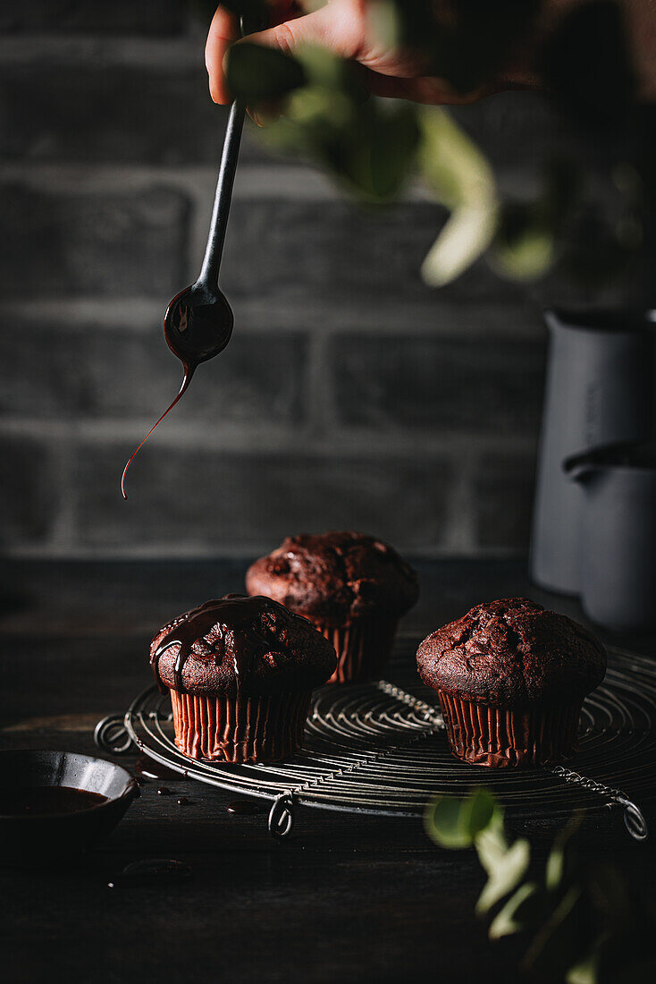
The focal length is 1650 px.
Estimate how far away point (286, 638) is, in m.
0.71
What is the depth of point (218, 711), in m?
0.70
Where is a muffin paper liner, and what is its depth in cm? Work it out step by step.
Location: (510, 732)
Opposite edges: (447, 728), (577, 736)
Apparent size = sqrt((577 - 447)**2 + (736 - 728)**2) = 130 px
True size ~ 5.6 cm
Depth = focal length * true size / apparent size = 1650 * 5.6 / 130 = 71.1 cm
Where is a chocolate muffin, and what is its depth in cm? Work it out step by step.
Location: (511, 681)
Opposite edges: (419, 671), (592, 689)
Apparent size = sqrt((592 - 419)**2 + (689 - 671)**2) = 174 px
True size ~ 7.4 cm
Depth = focal length * true size / apparent size = 1650 * 7.4 / 174 = 70.2 cm
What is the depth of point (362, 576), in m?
0.82
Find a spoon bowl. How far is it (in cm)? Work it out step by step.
Location: (197, 325)
Opposite edges: (187, 371), (206, 287)
Apparent size = sqrt((206 - 187)**2 + (371 - 287)**2) = 86 px
True size ~ 3.3 cm
Depth = focal length * true size / apparent size = 1650 * 3.3 / 86 = 63.3 cm
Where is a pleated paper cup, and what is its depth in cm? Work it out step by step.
Location: (239, 725)
Opposite edges: (173, 726), (304, 725)
Apparent size = sqrt((304 - 173)**2 + (726 - 725)**2) = 131 px
True size ~ 5.6 cm
Depth = focal length * true size / apparent size = 1650 * 5.6 / 131 = 70.5 cm
